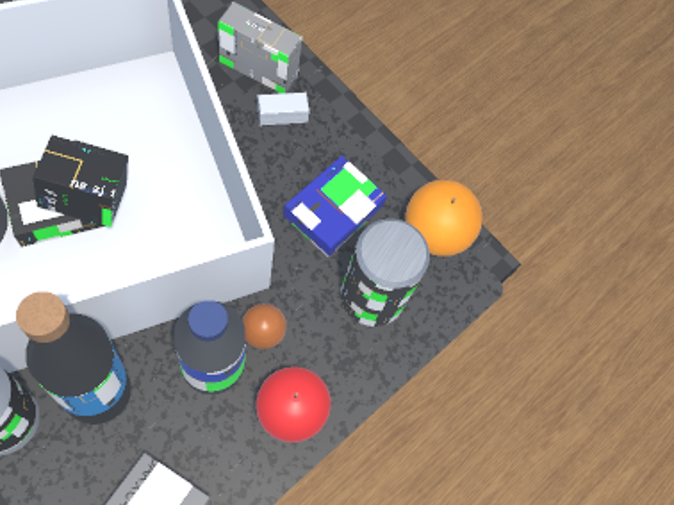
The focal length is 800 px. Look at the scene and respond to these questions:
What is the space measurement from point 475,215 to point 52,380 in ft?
1.35

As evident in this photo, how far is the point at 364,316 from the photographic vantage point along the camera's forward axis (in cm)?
77.3

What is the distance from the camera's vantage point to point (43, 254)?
2.582 ft

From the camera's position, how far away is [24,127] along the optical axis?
835 millimetres

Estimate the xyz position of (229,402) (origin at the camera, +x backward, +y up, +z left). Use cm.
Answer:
(-75.6, -14.0, 10.0)

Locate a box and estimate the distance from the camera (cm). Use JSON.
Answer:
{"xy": [334, 206], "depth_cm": 81.5}

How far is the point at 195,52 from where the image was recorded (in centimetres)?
75.5

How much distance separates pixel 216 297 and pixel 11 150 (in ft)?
0.86

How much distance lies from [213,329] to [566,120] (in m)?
1.30

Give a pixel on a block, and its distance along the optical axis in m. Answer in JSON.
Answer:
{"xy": [282, 107], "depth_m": 0.853}

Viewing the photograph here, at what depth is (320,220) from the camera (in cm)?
80.8

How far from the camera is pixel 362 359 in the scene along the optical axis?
78.5cm

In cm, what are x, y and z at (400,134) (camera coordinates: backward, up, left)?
(-166.3, 24.6, -13.3)

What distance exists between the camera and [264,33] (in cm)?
83.1

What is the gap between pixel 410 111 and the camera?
168.8 centimetres
